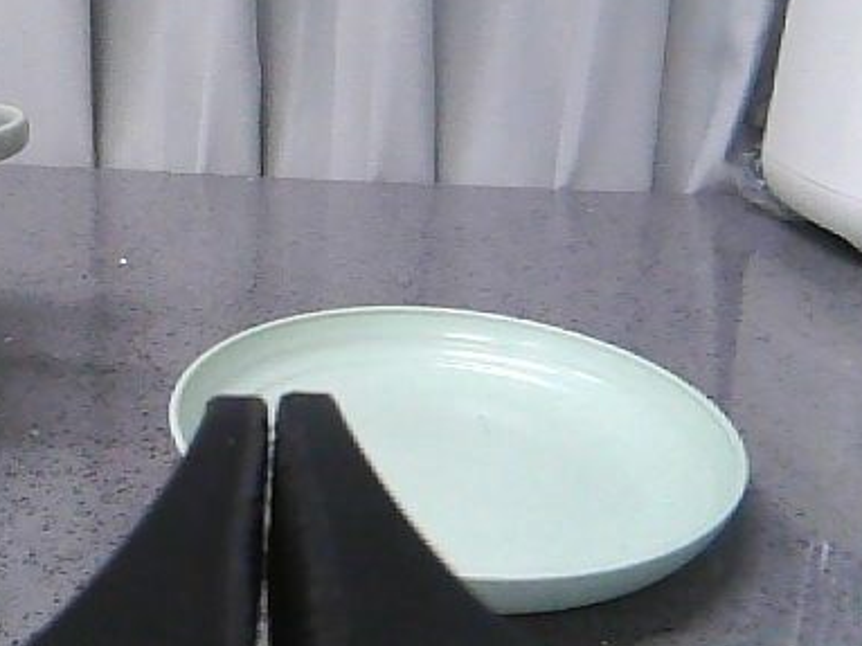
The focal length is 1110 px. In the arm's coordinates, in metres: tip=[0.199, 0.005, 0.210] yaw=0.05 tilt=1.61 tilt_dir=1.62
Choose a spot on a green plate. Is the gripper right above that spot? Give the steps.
Green plate: pixel (545, 455)
Where the gripper would land: below the image
Error right in the image ≈ 0.104 m
Error up in the image ≈ 0.253 m
Image right, in the arm's axes = (cos(yaw), sin(yaw)) = (cos(0.05), sin(0.05)) = (0.999, 0.050)
Image up, in the arm's axes = (-sin(yaw), cos(yaw)) = (-0.050, 0.999)
Move = error right · image right + error up · image up = 0.104 · (0.999, 0.050) + 0.253 · (-0.050, 0.999) = (0.091, 0.258) m
New position = tip + move = (0.199, 0.005) + (0.091, 0.258) = (0.290, 0.263) m
Distance to move = √(0.091² + 0.258²) = 0.274 m
Lined up (within 0.02 m)? 0.274 ≥ 0.02, so no
